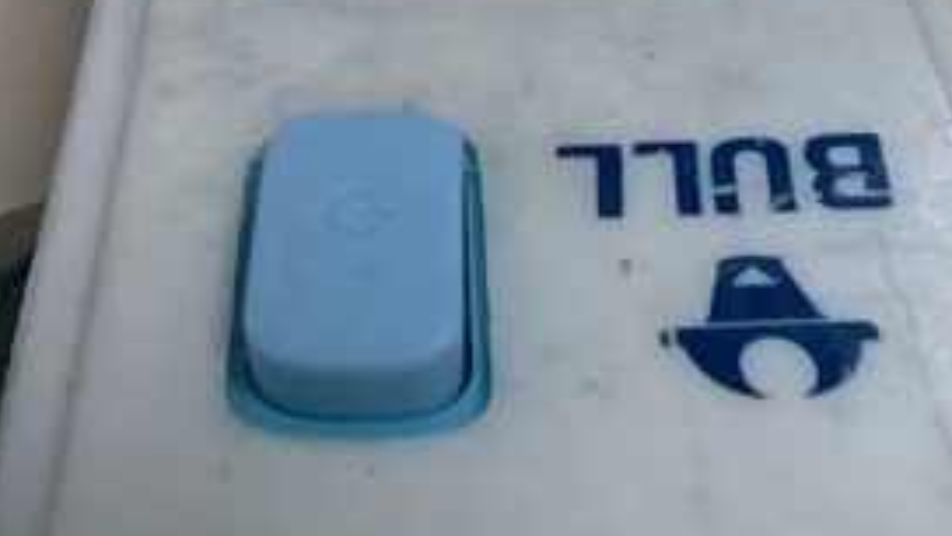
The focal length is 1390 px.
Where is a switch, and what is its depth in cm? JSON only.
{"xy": [355, 275], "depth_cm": 6.7}
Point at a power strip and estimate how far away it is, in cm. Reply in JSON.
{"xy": [572, 425], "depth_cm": 6.5}
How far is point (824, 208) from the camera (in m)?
0.073
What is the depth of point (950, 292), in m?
0.069
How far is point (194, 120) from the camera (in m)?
0.078
